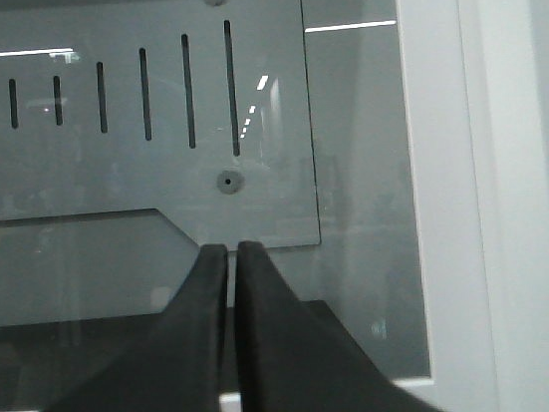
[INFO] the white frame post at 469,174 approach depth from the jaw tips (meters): 0.192
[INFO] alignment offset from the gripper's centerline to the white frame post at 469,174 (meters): right by 0.156; down by 0.054
